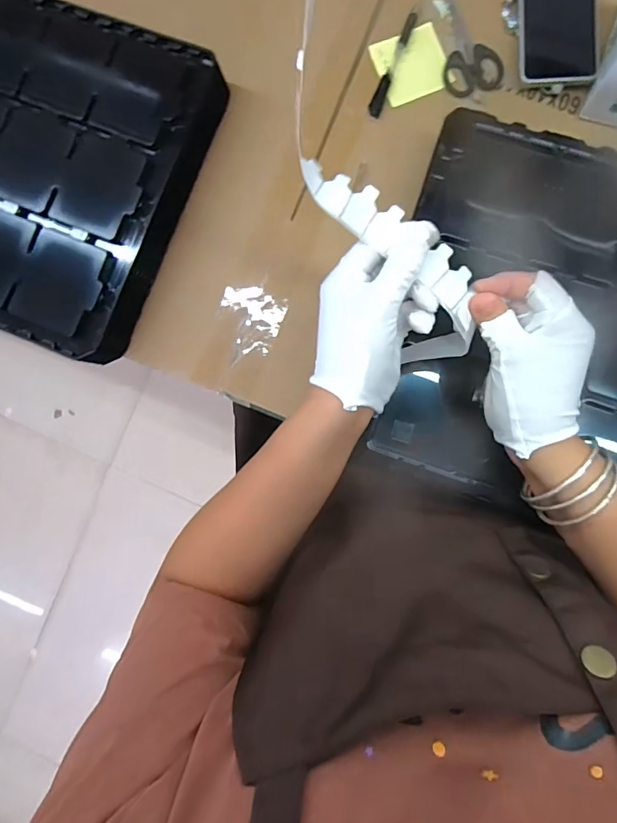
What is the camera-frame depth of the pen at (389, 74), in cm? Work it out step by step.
Opposite edges: (417, 12), (371, 117)
Physical size parallel to the image plane ~ 12.7 cm
Size in pixels = sqrt((417 - 371)**2 + (117 - 12)**2) = 115 px
Focal length ~ 460 px
Depth = focal length * physical size / size in pixels = 460 * 12.7 / 115 = 50.8 cm
